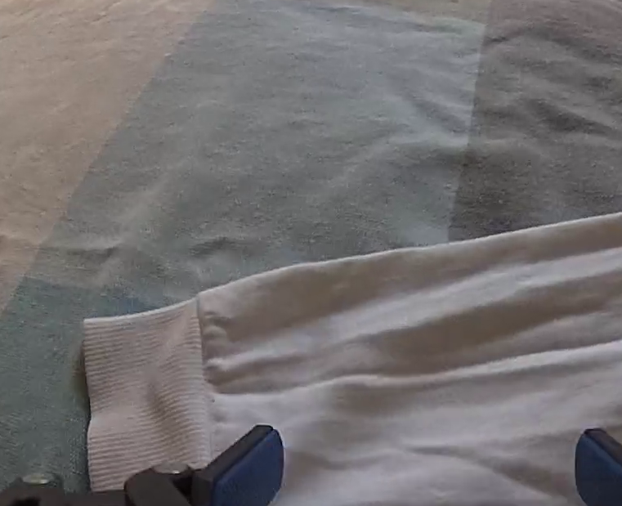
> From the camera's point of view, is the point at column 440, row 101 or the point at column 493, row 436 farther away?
The point at column 440, row 101
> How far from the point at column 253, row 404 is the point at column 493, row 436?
0.075 meters
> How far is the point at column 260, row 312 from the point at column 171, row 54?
0.202 meters
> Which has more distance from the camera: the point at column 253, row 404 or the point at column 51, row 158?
The point at column 51, row 158
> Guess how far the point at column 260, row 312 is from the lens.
0.211 meters
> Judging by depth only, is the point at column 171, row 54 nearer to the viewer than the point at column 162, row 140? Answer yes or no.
No
